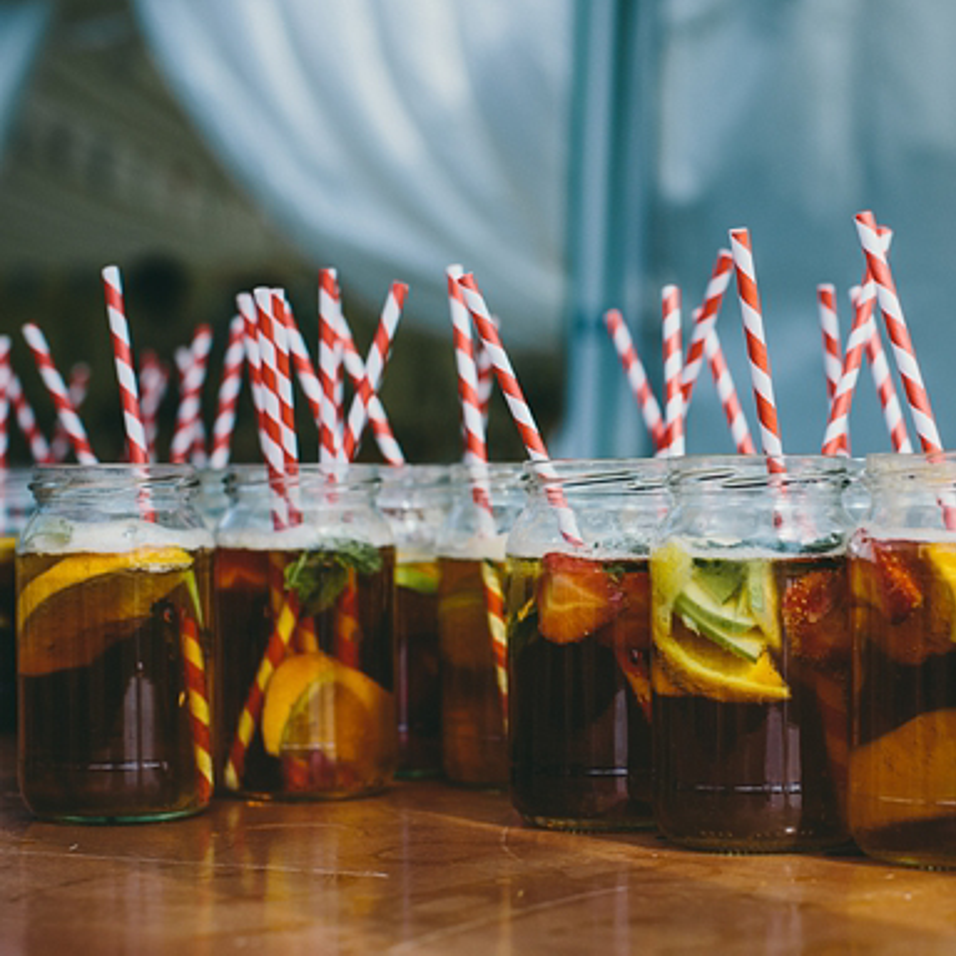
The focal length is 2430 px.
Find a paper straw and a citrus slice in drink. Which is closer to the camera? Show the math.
Paper straw: pixel (519, 409), depth: about 87.1 cm
Citrus slice in drink: pixel (944, 768), depth: about 76.3 cm
Comparison: 76.3 < 87.1
Answer: citrus slice in drink
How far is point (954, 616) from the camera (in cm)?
76.4
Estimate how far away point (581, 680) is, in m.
0.833
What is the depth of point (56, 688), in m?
0.855
